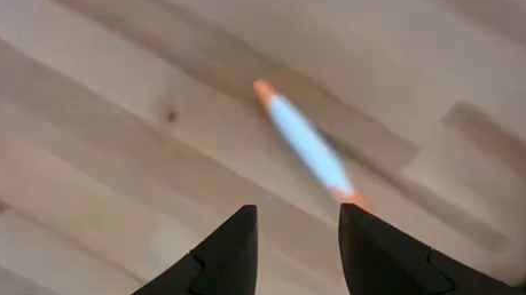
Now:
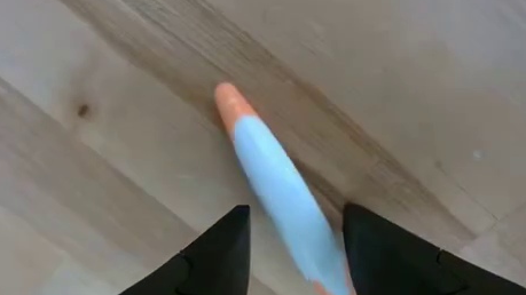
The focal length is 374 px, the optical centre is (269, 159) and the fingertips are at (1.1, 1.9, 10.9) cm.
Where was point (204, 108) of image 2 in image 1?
[250, 101]
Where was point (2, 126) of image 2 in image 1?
[117, 136]
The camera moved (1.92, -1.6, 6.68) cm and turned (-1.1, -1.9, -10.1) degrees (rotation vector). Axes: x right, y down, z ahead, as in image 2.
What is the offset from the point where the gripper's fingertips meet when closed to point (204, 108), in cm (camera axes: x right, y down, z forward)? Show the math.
Match in image 1: (250, 101)
Lens distortion: small
Without the rotation = (250, 101) rotated by (1.1, 1.9, 10.1) degrees = (273, 92)
Shift in x = 273 - 204 = 69 px
Pixels from centre = 273 - 269 = 4 px
Depth = (focal length · move right - pixels from centre · move ahead) / shift = (374 · 1.92 - 4 · 6.68) / 69 = (718.08 - 26.72) / 69 = 691.36 / 69 = 10.0 cm
Right of the camera = (x - centre x) · depth / focal length = (204 - 269) · 10.0 / 374 = -1.7 cm
Down from the camera = (y - centre y) · depth / focal length = (108 - 159) · 10.0 / 374 = -1.4 cm
Offset = (right, down, depth) - fingertips = (-1.7, -1.4, 10.0) - (1.1, 1.9, 10.9) = (-2.8, -3.3, -0.9) cm
Between the fingers? no
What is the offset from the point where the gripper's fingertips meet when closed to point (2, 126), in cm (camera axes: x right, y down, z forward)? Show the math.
Match in image 1: (117, 136)
Lens distortion: small
Without the rotation = (117, 136) rotated by (1.1, 1.9, 10.1) degrees = (138, 104)
Shift in x = 138 - 2 = 136 px
Pixels from centre = 138 - 269 = -131 px
Depth = (focal length · move right - pixels from centre · move ahead) / shift = (374 · 1.92 - (-131) · 6.68) / 136 = (718.08 - (-875.08)) / 136 = 1593.16 / 136 = 11.7 cm
Right of the camera = (x - centre x) · depth / focal length = (2 - 269) · 11.7 / 374 = -8.4 cm
Down from the camera = (y - centre y) · depth / focal length = (126 - 159) · 11.7 / 374 = -1.0 cm
Offset = (right, down, depth) - fingertips = (-8.4, -1.0, 11.7) - (1.1, 1.9, 10.9) = (-9.5, -2.9, 0.8) cm
Between the fingers? no
